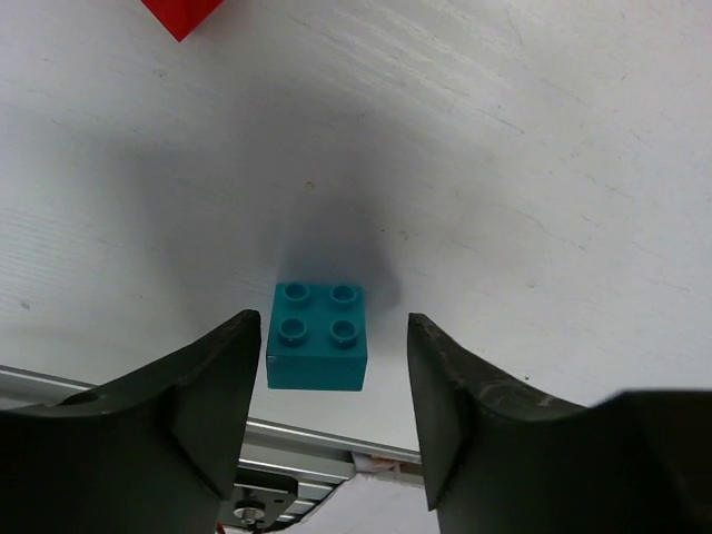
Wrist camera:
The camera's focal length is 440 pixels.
Looking at this photo, would you say pixel (78, 144) is nearer to the camera than pixel (70, 236)? Reply YES or NO. -> YES.
Along the viewing direction, how far away is pixel (703, 371)? Reply in plain English. -> Looking through the camera, pixel (703, 371) is about 0.199 m away.
Calculate the distance from pixel (518, 194) to pixel (70, 236). Reply in plain English. -> The Euclidean distance from pixel (518, 194) to pixel (70, 236) measures 0.142 m.
What distance separates pixel (422, 260) from the camera? Reply in plain English. -> By my estimate, pixel (422, 260) is 0.150 m from the camera.
Measure the straight-line distance from pixel (78, 144) to pixel (703, 371). Reply in plain English. -> The segment joining pixel (78, 144) and pixel (703, 371) has a length of 0.264 m.
What distance is pixel (554, 167) from the camera at? Reply in plain English. -> By my estimate, pixel (554, 167) is 0.126 m from the camera.
